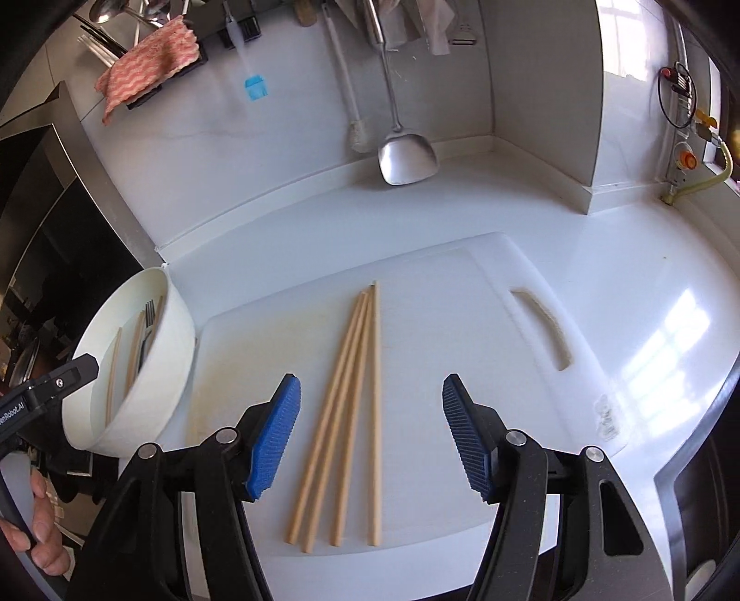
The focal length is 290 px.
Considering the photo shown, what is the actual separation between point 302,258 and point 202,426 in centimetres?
24.2

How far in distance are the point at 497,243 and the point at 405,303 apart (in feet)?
0.441

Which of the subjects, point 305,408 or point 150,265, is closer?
point 305,408

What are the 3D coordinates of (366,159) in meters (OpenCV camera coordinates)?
(-0.009, -0.281, 0.456)

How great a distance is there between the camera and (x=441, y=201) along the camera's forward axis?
0.384 meters

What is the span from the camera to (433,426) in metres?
0.194

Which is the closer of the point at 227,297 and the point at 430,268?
the point at 430,268

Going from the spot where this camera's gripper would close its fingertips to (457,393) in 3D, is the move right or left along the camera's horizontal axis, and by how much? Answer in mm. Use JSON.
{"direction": "right", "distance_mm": 30}

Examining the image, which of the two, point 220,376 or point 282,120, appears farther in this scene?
point 282,120

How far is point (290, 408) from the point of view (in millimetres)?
102

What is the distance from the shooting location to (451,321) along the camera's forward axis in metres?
0.247

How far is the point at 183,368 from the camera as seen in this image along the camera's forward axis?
26.8 centimetres

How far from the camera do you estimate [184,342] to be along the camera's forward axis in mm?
277

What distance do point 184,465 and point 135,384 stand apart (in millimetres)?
216

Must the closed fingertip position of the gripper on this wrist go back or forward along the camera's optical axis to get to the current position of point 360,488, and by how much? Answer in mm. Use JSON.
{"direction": "forward", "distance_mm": 46}

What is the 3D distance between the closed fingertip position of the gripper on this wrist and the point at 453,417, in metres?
0.042

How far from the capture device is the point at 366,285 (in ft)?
0.966

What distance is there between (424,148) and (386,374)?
0.361 metres

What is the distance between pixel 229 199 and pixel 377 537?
0.546 metres

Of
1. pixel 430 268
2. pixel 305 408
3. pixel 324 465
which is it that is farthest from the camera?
pixel 430 268

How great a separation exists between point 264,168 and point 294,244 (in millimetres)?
180

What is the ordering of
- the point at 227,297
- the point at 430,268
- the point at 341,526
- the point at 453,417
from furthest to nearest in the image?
the point at 227,297, the point at 430,268, the point at 341,526, the point at 453,417

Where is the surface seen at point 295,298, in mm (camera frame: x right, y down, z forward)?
(-85, -19, 307)

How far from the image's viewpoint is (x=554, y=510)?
0.440ft

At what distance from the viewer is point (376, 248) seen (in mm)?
344

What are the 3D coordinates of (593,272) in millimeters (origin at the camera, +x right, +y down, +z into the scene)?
(256, -49, 253)

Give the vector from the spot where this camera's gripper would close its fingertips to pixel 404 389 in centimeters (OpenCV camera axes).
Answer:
(2.4, 2.1, 8.8)
